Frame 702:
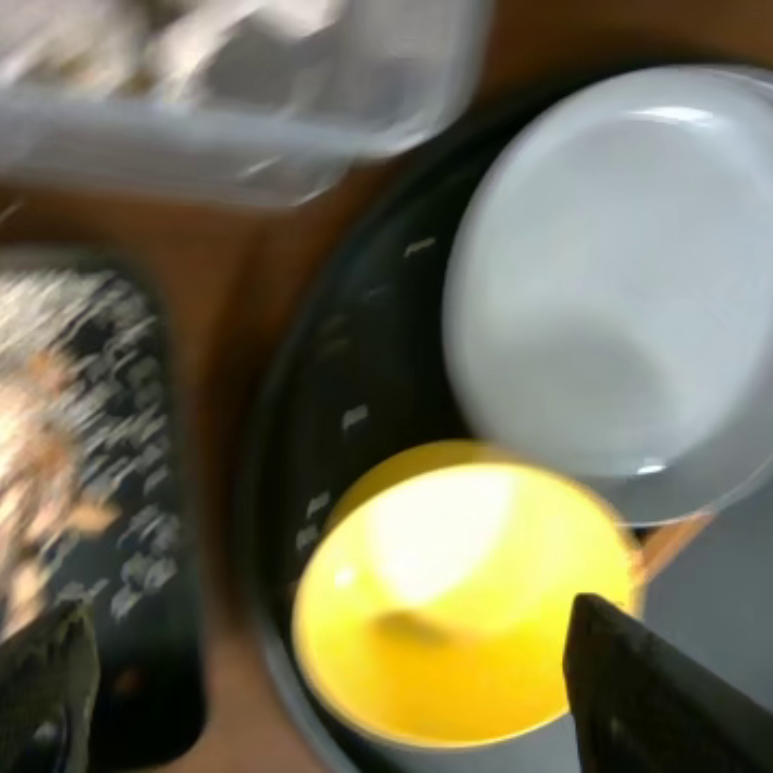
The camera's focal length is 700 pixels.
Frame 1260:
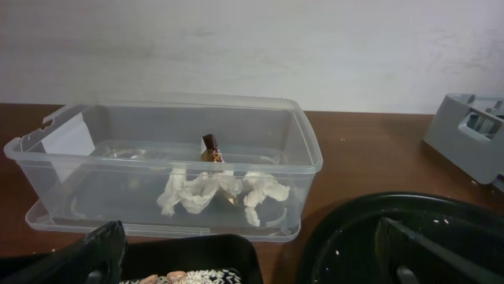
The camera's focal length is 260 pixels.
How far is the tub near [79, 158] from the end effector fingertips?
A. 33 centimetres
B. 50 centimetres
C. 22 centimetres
C
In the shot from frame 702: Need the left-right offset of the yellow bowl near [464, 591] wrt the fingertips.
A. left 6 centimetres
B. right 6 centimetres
B
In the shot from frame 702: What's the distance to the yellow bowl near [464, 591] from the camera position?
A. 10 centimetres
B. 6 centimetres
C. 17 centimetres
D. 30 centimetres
D
